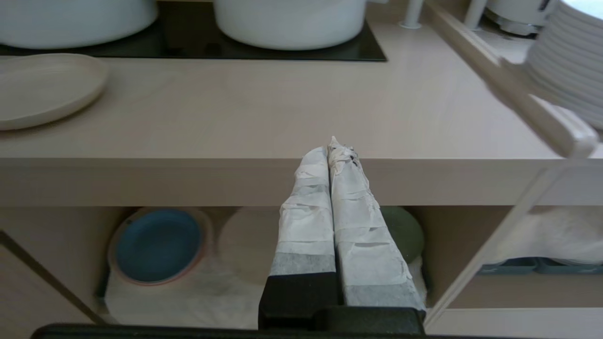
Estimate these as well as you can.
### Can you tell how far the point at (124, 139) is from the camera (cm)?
Estimated at 36.4 cm.

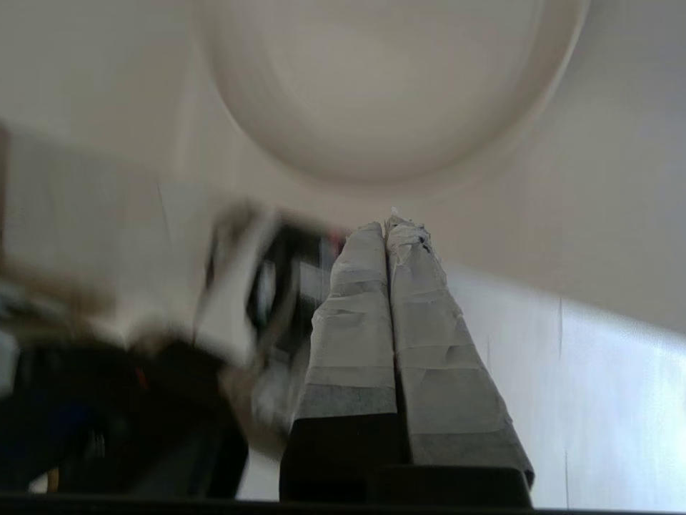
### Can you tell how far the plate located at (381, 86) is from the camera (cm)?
Estimated at 25.3 cm.

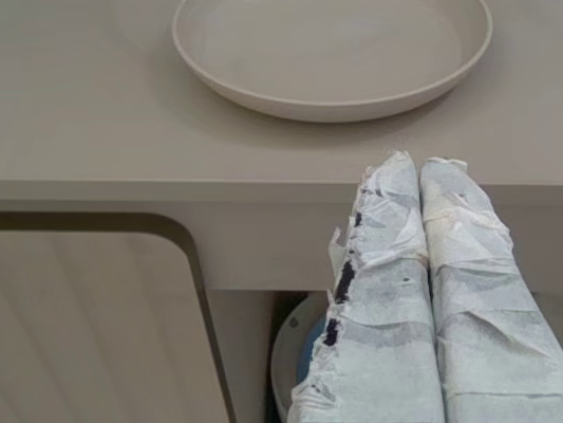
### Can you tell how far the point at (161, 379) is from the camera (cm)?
Estimated at 47.4 cm.

